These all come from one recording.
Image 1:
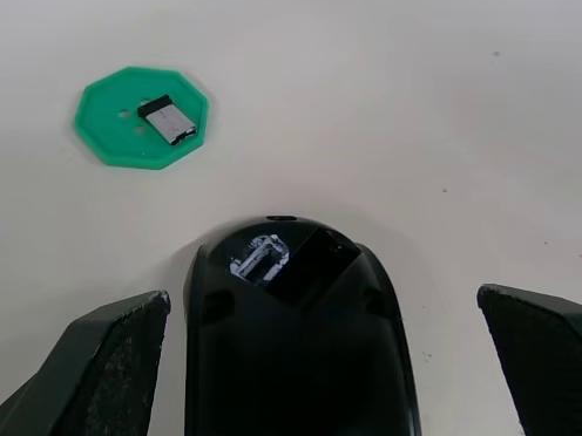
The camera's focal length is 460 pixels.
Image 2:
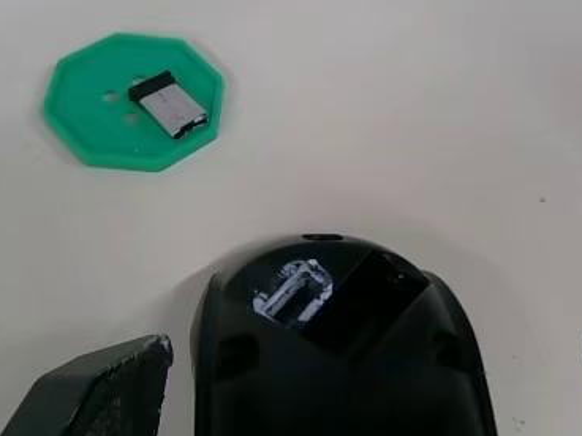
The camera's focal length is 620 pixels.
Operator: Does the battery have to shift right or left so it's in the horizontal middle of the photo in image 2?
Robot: right
